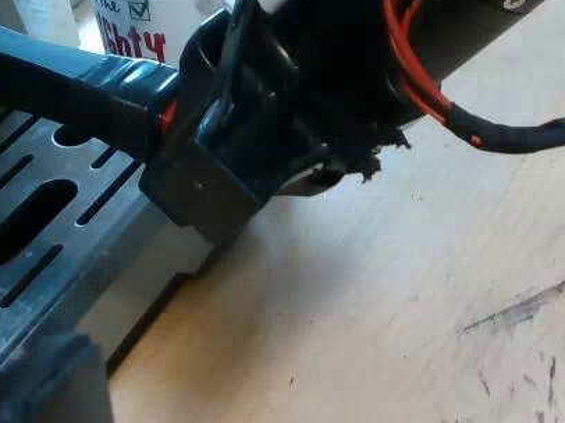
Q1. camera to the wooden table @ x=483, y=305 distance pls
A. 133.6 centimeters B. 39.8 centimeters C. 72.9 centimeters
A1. B. 39.8 centimeters

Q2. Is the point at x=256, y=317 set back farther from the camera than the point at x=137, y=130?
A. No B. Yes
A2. B. Yes

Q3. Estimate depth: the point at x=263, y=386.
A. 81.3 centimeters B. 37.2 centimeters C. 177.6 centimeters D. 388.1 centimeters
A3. B. 37.2 centimeters

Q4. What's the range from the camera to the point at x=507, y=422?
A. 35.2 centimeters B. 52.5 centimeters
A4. A. 35.2 centimeters

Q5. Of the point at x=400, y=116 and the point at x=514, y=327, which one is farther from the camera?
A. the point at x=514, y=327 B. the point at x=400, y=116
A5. A. the point at x=514, y=327

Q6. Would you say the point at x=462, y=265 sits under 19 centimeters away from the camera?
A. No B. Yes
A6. A. No

